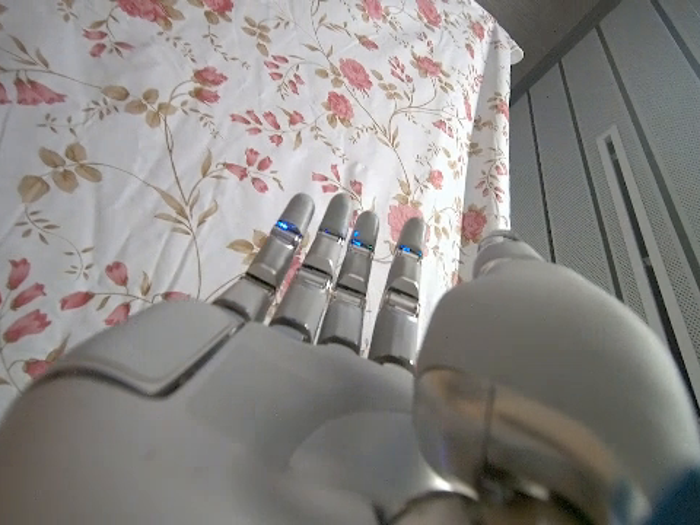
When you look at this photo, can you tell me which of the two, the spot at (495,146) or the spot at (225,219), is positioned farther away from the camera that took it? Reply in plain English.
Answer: The spot at (495,146) is deeper.
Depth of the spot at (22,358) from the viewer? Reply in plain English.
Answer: 25.2 cm.
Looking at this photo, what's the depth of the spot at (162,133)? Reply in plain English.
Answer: That's 37.2 cm.
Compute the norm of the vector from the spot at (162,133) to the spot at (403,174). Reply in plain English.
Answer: Roughly 33.9 cm.
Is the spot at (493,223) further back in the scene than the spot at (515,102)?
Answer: nope
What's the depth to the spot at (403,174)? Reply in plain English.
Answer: Depth: 53.5 cm.
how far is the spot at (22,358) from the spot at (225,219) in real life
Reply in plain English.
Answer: About 19.8 cm, straight-line.
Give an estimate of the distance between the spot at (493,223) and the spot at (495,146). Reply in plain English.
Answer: That's roughly 19.9 cm.
